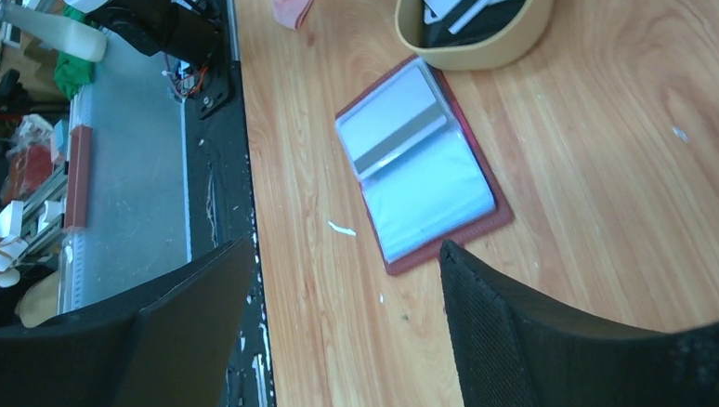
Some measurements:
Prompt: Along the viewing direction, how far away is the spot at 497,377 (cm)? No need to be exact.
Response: Approximately 9 cm.

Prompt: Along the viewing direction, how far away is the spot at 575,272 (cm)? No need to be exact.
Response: Approximately 24 cm.

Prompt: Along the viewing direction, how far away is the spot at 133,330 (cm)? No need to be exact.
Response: Approximately 7 cm.

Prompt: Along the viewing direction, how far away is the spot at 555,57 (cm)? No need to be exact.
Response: Approximately 26 cm.

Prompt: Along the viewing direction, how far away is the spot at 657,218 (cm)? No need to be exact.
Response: Approximately 22 cm.

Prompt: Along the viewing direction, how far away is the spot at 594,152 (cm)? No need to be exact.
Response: Approximately 24 cm.

